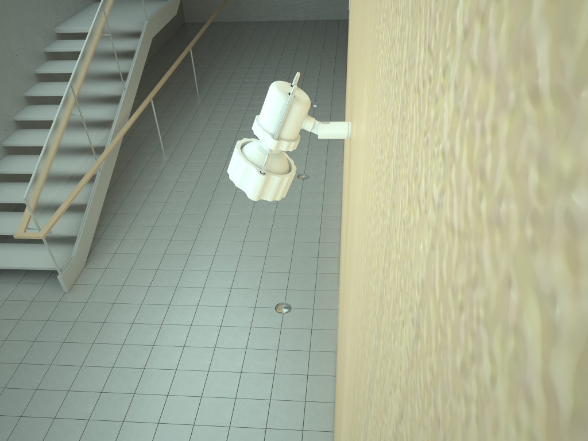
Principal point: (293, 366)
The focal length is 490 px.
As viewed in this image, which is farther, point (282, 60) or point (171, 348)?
point (282, 60)

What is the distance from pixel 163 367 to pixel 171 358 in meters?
0.14

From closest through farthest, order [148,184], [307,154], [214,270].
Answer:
[214,270]
[148,184]
[307,154]

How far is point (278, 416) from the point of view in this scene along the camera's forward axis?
4.35 m

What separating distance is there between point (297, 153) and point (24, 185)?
13.4 ft

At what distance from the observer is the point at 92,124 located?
6.11 m

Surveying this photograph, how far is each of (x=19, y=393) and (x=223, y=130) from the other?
6231mm

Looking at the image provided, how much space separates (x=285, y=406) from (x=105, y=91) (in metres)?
5.07

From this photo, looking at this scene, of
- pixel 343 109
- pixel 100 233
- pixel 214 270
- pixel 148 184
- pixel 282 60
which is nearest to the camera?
pixel 214 270

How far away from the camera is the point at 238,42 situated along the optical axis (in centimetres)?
1255

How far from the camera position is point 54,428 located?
14.3 feet

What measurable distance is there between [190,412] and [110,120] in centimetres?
458

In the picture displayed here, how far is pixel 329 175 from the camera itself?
24.4 ft

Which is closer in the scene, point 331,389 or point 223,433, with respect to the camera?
point 223,433

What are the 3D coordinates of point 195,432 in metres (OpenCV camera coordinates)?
(-0.86, 0.58, 4.27)

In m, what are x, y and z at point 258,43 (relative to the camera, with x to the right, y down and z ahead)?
(-0.90, -8.22, 12.40)

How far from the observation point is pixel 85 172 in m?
6.00

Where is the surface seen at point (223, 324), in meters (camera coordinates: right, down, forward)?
(-0.76, -0.45, 5.22)

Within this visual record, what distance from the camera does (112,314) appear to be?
5.39m

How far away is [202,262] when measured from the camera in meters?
5.99

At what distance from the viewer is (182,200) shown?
7057 mm

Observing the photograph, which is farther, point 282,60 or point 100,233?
point 282,60

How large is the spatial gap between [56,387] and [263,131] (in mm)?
4513
